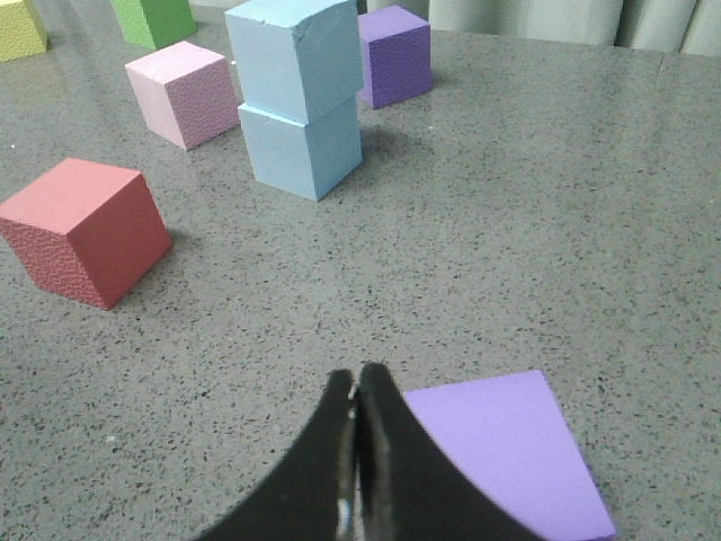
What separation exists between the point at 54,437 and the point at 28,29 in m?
0.561

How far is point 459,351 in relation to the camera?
29.2 centimetres

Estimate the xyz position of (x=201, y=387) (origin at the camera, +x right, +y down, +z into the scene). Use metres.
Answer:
(-0.081, 0.067, 0.289)

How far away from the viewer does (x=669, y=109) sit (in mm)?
449

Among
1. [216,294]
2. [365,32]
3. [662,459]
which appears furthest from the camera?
[365,32]

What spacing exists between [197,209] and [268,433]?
0.649 feet

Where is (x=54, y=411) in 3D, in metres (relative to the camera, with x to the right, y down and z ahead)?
(-0.155, 0.079, 0.287)

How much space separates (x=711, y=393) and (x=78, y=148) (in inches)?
19.42

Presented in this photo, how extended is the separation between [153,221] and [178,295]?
0.052 meters

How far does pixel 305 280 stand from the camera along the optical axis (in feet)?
1.118

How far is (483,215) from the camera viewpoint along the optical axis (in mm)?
371

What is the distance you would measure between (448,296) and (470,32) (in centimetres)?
40.7

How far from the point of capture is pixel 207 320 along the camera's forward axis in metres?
0.324

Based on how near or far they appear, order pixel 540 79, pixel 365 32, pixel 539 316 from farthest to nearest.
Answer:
1. pixel 540 79
2. pixel 365 32
3. pixel 539 316

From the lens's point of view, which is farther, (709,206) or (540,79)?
(540,79)

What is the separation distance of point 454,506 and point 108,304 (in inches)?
12.29

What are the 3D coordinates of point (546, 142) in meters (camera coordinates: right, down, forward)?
(0.146, -0.088, 0.430)

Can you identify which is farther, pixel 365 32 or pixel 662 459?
pixel 365 32

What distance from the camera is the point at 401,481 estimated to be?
0.074 m

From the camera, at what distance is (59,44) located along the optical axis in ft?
2.226

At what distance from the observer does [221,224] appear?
0.389 m

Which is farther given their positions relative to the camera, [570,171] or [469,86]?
[469,86]

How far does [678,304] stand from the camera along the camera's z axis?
0.990 ft
